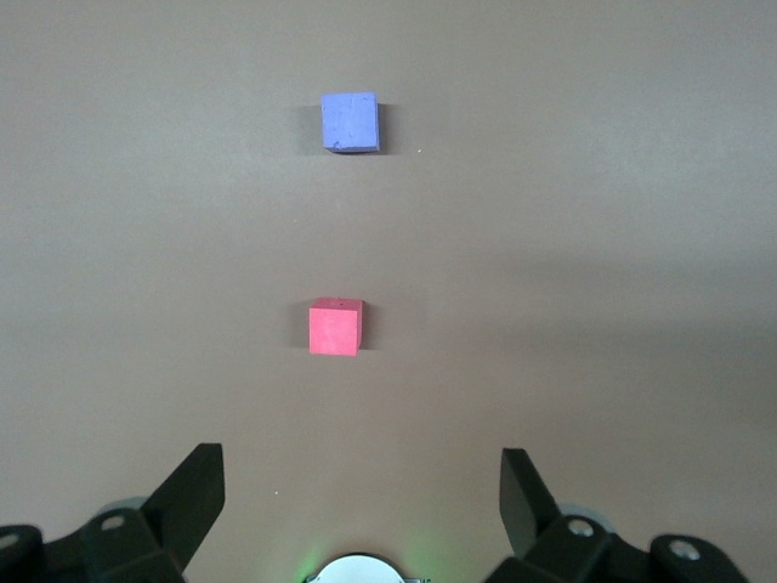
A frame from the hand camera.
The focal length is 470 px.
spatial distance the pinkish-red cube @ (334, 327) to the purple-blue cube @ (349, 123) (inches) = 9.5
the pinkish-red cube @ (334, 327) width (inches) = 2.6
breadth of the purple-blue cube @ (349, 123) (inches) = 2.5
